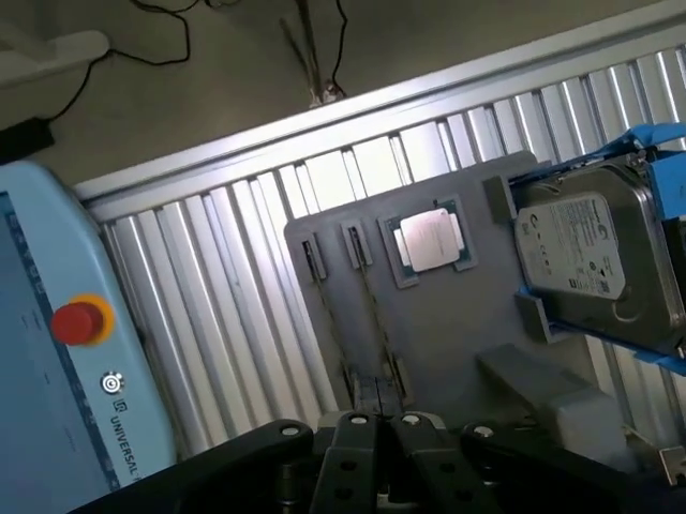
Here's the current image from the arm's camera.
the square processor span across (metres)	0.051
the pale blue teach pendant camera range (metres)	0.309
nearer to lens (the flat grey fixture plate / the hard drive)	hard drive
